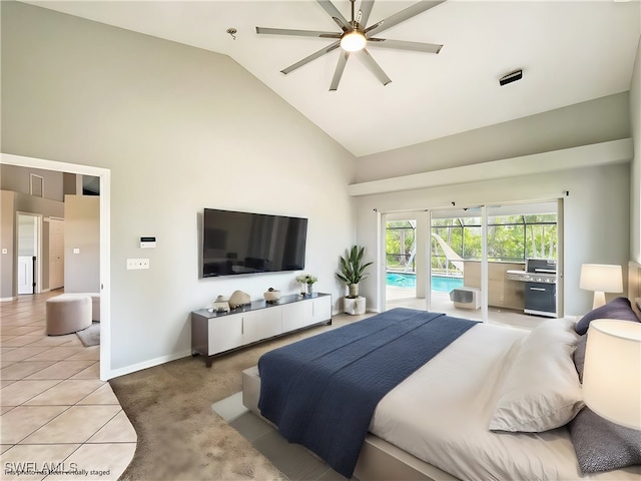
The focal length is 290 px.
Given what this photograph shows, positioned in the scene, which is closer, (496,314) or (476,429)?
(476,429)

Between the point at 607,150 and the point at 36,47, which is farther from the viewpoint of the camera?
the point at 607,150

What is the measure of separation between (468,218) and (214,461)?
4.84 meters

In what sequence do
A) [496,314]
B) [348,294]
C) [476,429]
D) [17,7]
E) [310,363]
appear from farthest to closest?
[348,294] > [496,314] > [17,7] > [310,363] > [476,429]

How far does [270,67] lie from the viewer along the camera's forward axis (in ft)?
13.8

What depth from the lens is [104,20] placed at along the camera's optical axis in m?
3.11

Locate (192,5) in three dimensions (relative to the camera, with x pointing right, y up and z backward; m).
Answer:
(-1.37, 2.51, -3.11)

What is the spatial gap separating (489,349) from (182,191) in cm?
376

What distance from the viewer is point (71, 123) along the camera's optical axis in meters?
2.95

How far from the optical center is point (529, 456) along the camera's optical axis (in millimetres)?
1271

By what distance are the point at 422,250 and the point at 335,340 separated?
3.81 metres

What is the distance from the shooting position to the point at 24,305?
6246 millimetres

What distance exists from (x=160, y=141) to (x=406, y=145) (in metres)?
4.15

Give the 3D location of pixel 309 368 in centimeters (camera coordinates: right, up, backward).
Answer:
(-7, -89, -203)

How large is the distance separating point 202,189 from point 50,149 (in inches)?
59.8

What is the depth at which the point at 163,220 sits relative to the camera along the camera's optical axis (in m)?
3.57

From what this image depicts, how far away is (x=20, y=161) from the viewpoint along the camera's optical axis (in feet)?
8.84

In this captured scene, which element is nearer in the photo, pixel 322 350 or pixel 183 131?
pixel 322 350

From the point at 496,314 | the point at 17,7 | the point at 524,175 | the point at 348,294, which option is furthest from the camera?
the point at 348,294

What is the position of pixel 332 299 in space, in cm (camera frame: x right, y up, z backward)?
(22, -112, -557)

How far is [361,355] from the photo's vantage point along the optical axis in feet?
7.32

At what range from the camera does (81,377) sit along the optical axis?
3107 mm

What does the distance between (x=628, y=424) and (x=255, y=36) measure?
455 cm
